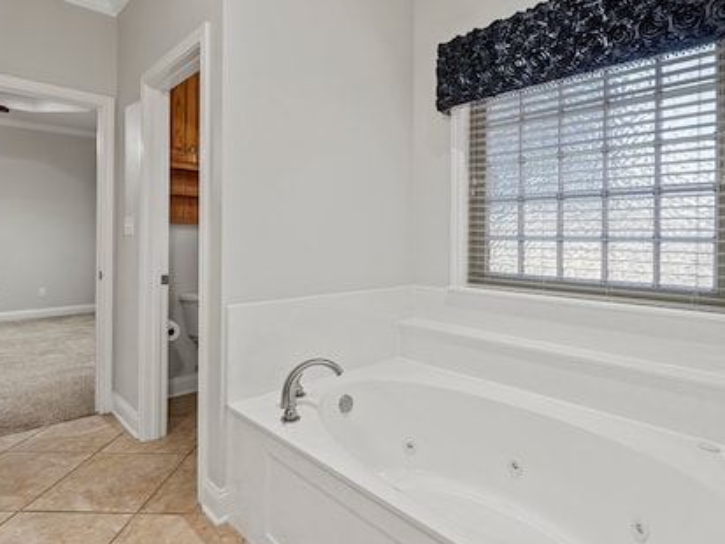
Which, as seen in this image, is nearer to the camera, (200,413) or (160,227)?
(200,413)

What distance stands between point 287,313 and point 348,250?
1.47 ft

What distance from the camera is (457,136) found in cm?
237

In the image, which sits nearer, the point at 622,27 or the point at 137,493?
the point at 622,27

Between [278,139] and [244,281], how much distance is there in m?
0.61

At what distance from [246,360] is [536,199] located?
56.6 inches

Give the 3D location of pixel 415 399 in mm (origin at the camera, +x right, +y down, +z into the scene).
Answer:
(240, 561, 2198)

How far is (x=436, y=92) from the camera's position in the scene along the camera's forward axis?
243 cm

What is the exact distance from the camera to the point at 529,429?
73.8 inches

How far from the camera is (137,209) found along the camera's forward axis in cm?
265

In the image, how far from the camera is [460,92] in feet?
7.43

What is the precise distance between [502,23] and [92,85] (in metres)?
2.33

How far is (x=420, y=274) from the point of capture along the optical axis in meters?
2.60

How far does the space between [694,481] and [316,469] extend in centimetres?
111

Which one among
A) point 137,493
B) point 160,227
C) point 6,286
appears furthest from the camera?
point 6,286

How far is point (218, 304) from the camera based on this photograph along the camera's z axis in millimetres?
1917

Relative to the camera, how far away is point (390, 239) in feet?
8.24

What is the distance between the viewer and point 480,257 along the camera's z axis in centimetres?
238

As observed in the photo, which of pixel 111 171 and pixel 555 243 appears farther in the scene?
pixel 111 171

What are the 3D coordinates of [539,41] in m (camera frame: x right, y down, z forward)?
(0.75, -0.98, 1.93)

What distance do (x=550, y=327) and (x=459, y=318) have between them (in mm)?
471

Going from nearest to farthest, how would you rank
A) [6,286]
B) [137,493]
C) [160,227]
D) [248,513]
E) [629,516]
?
[629,516] → [248,513] → [137,493] → [160,227] → [6,286]

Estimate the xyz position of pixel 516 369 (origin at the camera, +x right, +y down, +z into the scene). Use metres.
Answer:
(0.67, 0.41, 2.10)
